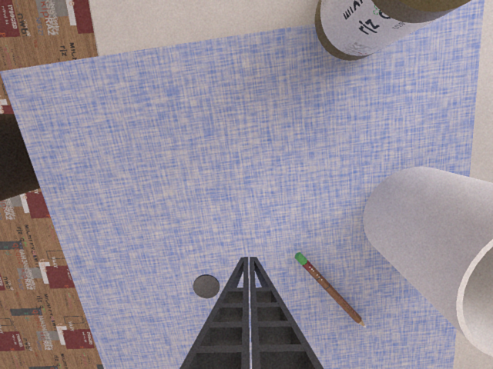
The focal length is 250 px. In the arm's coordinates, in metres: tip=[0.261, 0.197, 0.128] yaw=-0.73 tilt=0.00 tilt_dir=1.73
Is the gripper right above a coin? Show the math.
Coin: at (206, 286)
Going straight down, the gripper lands at: (248, 206)
Offset right in the image: about -0.040 m
Offset up in the image: about -0.078 m
Image right, in the arm's axes = (cos(yaw), sin(yaw)) = (cos(-0.73), sin(-0.73)) = (0.745, -0.667)
Image up, in the arm's axes = (-sin(yaw), cos(yaw)) = (0.667, 0.745)
Move = offset right * image right + offset up * image up = -0.040 * (0.745, -0.667) + (-0.078) * (0.667, 0.745) = (-0.082, -0.031) m
New position = tip + move = (0.261, 0.197) + (-0.082, -0.031) = (0.179, 0.166) m
Distance to move = sqrt((-0.082)^2 + (-0.031)^2) = 0.088 m
Lined up (within 0.02 m)? 0.088 >= 0.02, so no
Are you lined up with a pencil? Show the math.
Pencil: at (328, 288)
Going straight down, the gripper lands at: (248, 206)
Offset right in the image: about 0.073 m
Offset up in the image: about -0.078 m
Image right, in the arm's axes = (cos(yaw), sin(yaw)) = (cos(-0.73), sin(-0.73)) = (0.745, -0.667)
Image up, in the arm's axes = (-sin(yaw), cos(yaw)) = (0.667, 0.745)
Move = offset right * image right + offset up * image up = 0.073 * (0.745, -0.667) + (-0.078) * (0.667, 0.745) = (0.002, -0.107) m
New position = tip + move = (0.261, 0.197) + (0.002, -0.107) = (0.263, 0.090) m
Distance to move = sqrt(0.002^2 + (-0.107)^2) = 0.107 m
Lined up (within 0.02 m)? 0.107 >= 0.02, so no
